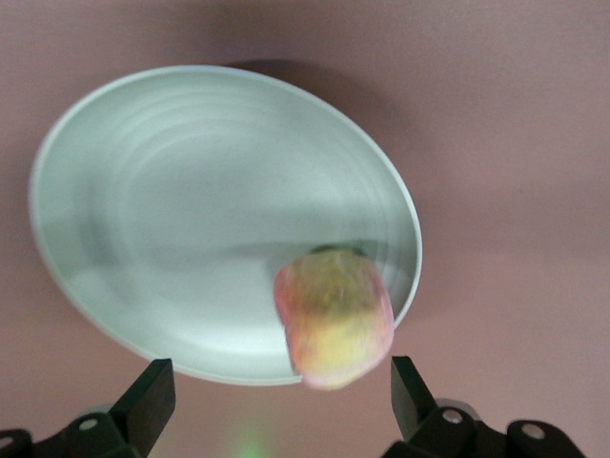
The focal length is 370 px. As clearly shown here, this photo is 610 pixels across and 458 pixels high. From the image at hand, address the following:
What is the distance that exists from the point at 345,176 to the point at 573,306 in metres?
0.188

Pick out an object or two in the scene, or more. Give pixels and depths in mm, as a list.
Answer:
- plate (172, 210): 225 mm
- peach (333, 315): 189 mm

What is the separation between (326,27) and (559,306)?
0.236 meters

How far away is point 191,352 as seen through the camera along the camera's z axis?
278mm

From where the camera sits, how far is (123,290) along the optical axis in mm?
255

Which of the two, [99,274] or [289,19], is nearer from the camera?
[289,19]

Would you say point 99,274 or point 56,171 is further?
point 99,274

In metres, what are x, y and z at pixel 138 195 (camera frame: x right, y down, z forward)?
(-0.101, -0.021, 0.220)

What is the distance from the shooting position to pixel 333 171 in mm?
203

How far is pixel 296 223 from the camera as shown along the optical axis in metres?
0.225

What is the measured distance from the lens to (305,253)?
0.236m

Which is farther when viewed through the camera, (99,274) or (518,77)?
(99,274)

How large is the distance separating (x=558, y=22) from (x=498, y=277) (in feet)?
0.484

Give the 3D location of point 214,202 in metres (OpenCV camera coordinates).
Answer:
(-0.055, -0.017, 0.220)

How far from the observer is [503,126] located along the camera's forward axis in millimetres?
188

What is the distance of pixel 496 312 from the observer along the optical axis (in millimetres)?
259

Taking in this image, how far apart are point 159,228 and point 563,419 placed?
0.374 m

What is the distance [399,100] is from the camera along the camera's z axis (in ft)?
0.607
